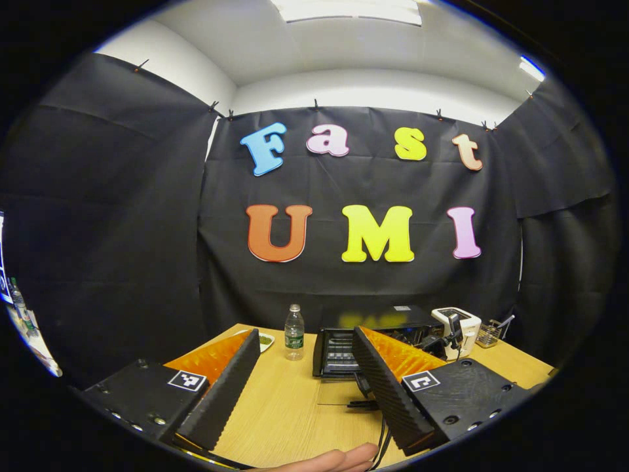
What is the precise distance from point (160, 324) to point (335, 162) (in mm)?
1193

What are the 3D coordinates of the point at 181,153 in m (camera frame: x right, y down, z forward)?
(-0.632, -0.451, 0.780)

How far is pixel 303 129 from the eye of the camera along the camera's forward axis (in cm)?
102.3

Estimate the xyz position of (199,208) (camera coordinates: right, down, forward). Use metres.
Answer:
(-0.587, -0.165, 0.950)

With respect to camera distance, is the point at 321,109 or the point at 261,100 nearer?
the point at 321,109

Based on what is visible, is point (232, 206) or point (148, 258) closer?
point (148, 258)

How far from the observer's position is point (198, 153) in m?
0.878

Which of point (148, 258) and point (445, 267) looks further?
point (445, 267)

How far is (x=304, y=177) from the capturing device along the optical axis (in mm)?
991

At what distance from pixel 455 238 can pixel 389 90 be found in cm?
148.0

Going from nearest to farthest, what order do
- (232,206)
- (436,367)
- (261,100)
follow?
1. (436,367)
2. (232,206)
3. (261,100)

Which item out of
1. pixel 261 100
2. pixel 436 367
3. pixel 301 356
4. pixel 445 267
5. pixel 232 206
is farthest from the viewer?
pixel 261 100

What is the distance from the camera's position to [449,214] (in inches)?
34.20

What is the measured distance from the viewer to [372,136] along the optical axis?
3.277 feet

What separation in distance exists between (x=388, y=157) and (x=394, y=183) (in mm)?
167

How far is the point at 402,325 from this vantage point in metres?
0.438

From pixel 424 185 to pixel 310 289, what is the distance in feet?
2.661

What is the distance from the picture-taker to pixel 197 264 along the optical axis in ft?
2.973

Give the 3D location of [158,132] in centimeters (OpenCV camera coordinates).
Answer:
(-69.6, -53.3, 63.0)

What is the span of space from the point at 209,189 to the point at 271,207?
14.26 inches

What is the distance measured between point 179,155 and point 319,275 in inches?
36.26

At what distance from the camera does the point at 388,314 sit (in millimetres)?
530

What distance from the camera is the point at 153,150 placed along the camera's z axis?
63.1 cm
